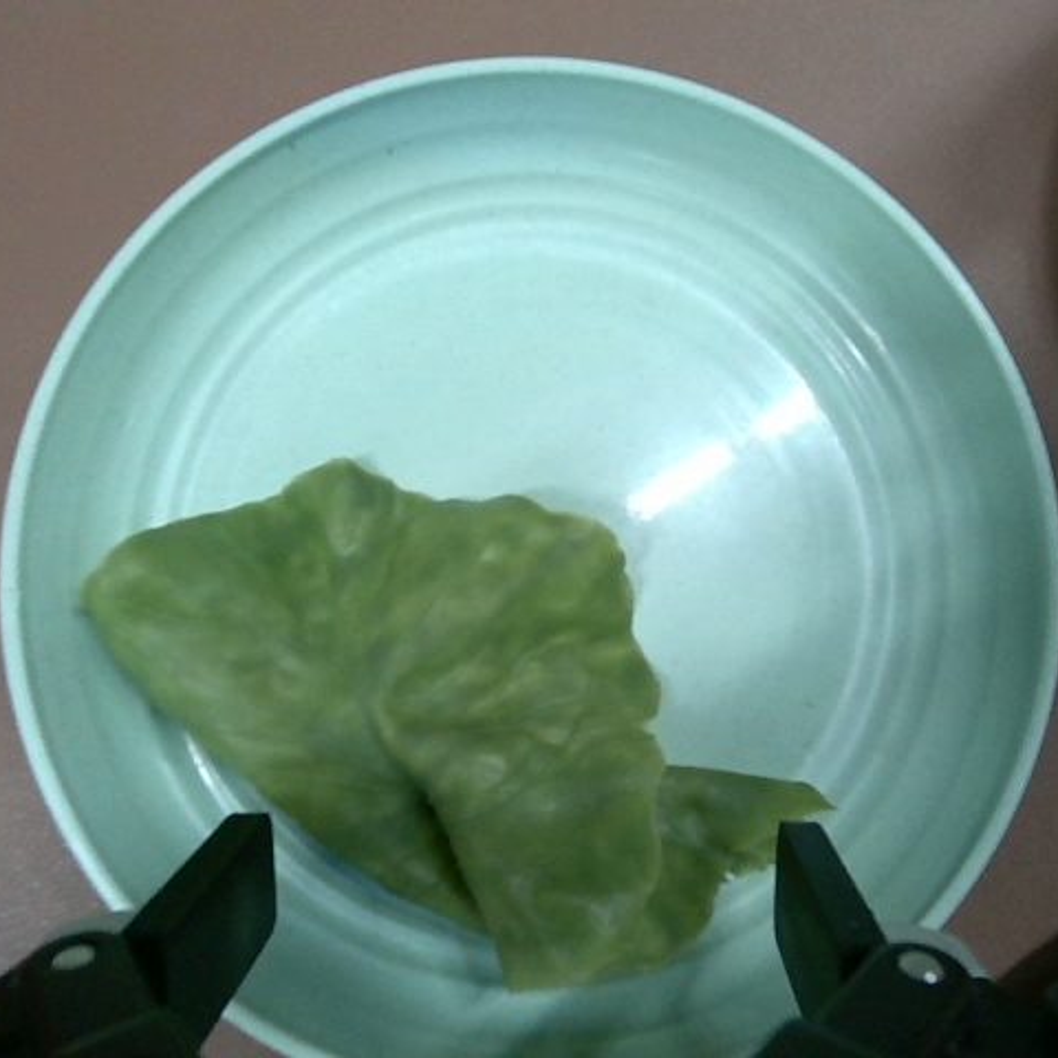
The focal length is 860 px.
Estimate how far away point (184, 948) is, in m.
0.119
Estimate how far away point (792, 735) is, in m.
0.177
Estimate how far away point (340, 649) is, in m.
0.160
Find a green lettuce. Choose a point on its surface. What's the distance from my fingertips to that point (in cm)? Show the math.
Where the fingertips would meet: at (526, 861), depth: about 16.4 cm
Green lettuce: at (419, 671), depth: about 15.9 cm
Forward = object depth - fingertip depth = 15.9 - 16.4 = -0.5 cm
Right of the fingertips: about -1.9 cm
Down from the fingertips: about -3.8 cm
Total distance = sqrt(forward^2 + right^2 + down^2) = sqrt((-0.5)^2 + (-1.9)^2 + (-3.8)^2) = 4.3 cm
